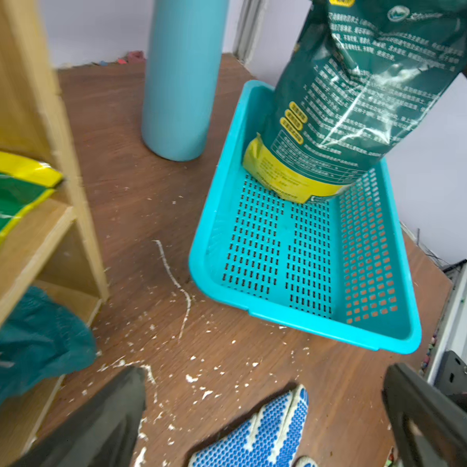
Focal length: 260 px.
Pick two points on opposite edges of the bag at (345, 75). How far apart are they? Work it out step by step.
Actual size ≈ 17.2 cm
Edge pixels: (299, 38), (412, 129)
Size in the image = sqrt((412 - 299)^2 + (129 - 38)^2) = 145 px
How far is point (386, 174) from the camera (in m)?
0.420
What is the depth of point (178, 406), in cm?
26.5
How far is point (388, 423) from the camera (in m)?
0.337
